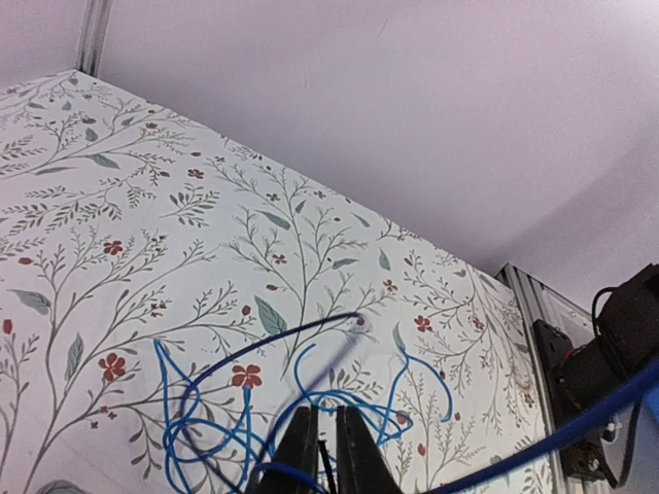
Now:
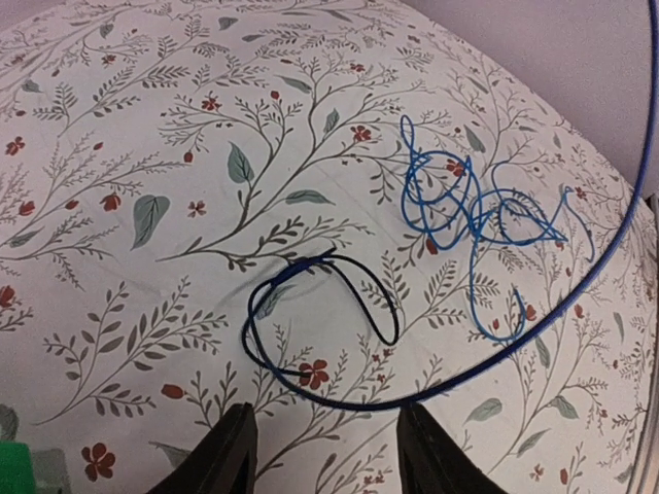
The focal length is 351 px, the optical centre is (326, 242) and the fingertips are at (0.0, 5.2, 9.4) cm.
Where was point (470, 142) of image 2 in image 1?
[264, 324]
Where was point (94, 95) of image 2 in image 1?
out of view
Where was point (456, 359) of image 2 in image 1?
out of view
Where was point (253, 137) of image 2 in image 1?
out of view
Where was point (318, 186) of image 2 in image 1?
[67, 472]
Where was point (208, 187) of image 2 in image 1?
out of view
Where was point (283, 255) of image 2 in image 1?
out of view
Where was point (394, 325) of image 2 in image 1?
out of view
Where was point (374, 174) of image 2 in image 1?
[133, 432]
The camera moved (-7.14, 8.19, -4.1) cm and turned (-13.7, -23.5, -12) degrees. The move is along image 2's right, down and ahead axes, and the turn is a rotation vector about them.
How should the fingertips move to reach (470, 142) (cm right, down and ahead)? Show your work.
Match in image 1: (264, 324)
Lens distortion: too large to triangulate
Depth ~ 26.7 cm
Right of the camera ~ 11.9 cm
Down from the camera ~ -8.3 cm
Offset = (right, down, depth) - fingertips = (11.9, -8.3, 26.7) - (0.0, 5.2, 9.4) = (11.9, -13.5, 17.3) cm
Would closing now pinch that exact spot? no
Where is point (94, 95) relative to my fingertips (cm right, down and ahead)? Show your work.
Match in image 1: out of view, so can't triangulate
Depth ~ 20.0 cm
Right of the camera ~ -16.7 cm
Down from the camera ~ -10.6 cm
Offset = (right, down, depth) - fingertips = (-16.7, -10.6, 20.0) - (0.0, 5.2, 9.4) = (-16.7, -15.8, 10.6) cm
Would closing now pinch that exact spot? no
